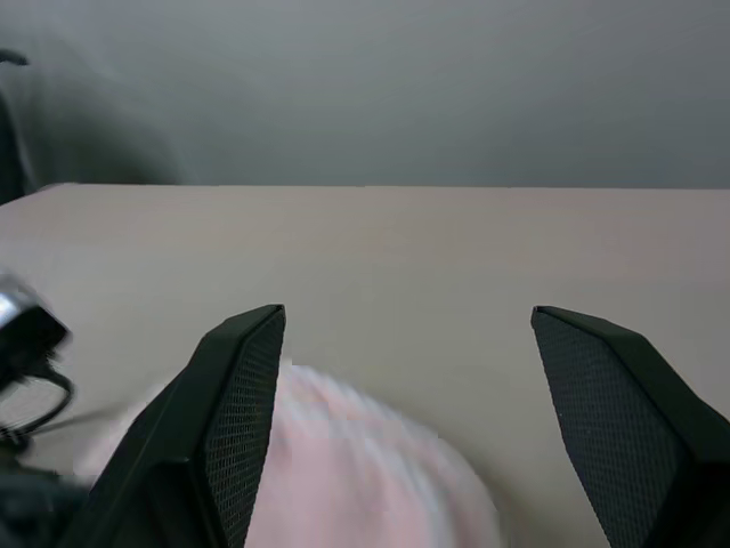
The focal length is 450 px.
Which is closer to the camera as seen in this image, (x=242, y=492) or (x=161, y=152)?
(x=242, y=492)

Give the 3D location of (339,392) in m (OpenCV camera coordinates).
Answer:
(-0.011, 0.065, 0.247)

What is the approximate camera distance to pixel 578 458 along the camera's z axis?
83mm

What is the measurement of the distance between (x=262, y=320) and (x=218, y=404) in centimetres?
2.9

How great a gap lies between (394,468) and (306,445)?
4.5 cm

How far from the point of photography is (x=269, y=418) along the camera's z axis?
0.092m

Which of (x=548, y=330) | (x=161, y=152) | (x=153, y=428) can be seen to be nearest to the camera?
(x=153, y=428)

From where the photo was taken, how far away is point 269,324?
91 millimetres

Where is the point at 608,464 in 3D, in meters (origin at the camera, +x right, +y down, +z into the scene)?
(0.041, 0.031, 0.073)

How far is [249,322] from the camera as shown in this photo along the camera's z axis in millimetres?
86

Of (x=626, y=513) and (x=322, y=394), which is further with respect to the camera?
(x=322, y=394)

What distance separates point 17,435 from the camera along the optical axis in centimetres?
25.2

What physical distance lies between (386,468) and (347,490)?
0.019 meters

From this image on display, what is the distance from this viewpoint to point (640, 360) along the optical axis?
7.1cm

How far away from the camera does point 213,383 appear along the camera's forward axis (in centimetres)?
6.6

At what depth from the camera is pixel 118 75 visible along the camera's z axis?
812 millimetres

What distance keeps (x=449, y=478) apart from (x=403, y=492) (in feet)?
0.068

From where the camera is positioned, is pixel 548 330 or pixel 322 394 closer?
pixel 548 330

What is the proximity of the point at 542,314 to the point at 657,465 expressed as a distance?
0.041 m

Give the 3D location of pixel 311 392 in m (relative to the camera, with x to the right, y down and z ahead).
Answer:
(-0.026, 0.066, 0.249)

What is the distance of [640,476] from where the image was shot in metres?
0.066

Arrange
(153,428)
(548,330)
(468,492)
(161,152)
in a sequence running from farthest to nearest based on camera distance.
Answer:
(161,152) → (468,492) → (548,330) → (153,428)
